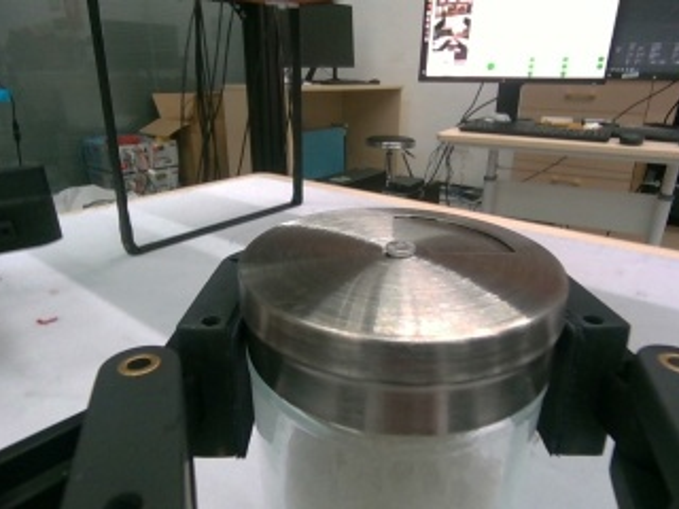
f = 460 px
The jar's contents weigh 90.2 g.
please estimate depth for the point at (480, 427)
Use cm. No need to be exact.
Answer: 7 centimeters.
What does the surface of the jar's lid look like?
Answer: It is shiny brushed metal with streaks of light fanning out from the centre.
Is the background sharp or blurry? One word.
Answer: Blurry
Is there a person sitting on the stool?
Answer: No, it's empty.
Checking: how far is the point at (73, 49) from the metal-lidded jar near (402, 285)? Use cm. No need to be exact.
Answer: 432 centimeters.
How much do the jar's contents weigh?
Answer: 90.2 g
Report the depth value at the metal-lidded jar near (402, 285). Use cm. No need to be exact.
Answer: 8 centimeters.
